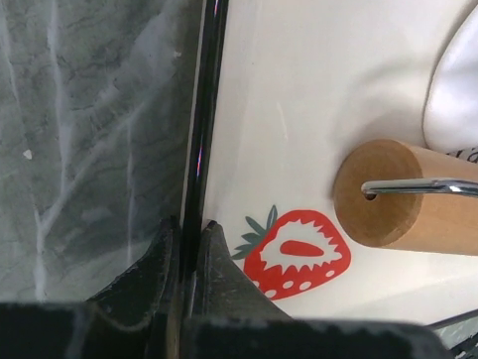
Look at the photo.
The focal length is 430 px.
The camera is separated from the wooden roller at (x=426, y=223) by 6 inches.
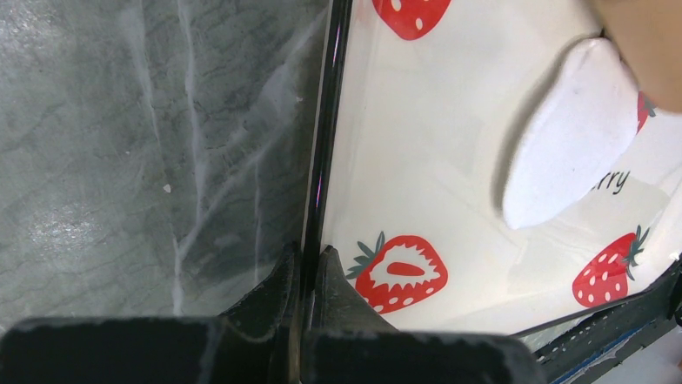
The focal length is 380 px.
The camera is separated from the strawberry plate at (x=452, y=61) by 6 inches.
